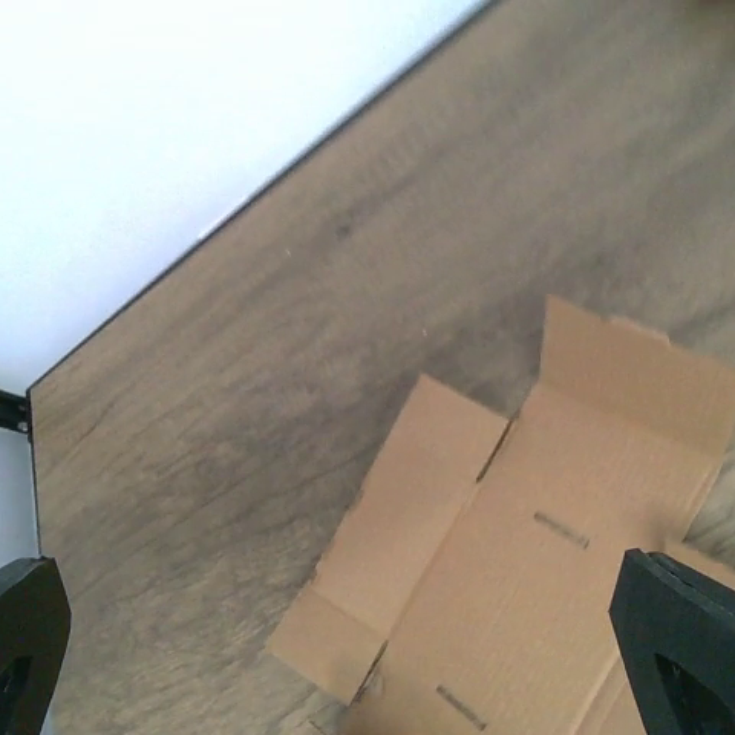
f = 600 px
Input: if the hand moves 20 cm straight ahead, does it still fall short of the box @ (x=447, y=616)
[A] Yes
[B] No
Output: B
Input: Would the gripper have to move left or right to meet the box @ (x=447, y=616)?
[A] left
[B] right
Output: B
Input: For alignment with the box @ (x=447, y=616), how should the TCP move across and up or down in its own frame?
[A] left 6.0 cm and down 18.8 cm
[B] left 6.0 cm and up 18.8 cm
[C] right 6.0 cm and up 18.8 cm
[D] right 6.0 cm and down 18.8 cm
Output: D
